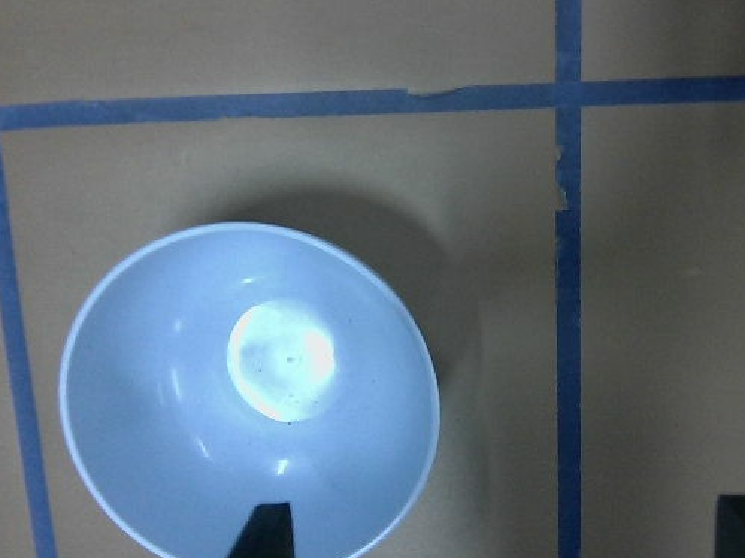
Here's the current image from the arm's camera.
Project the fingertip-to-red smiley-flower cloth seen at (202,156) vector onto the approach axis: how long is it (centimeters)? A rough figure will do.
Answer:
I can't find the red smiley-flower cloth in this picture.
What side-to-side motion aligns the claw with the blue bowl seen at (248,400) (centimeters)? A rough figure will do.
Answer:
Left by 10 centimetres.
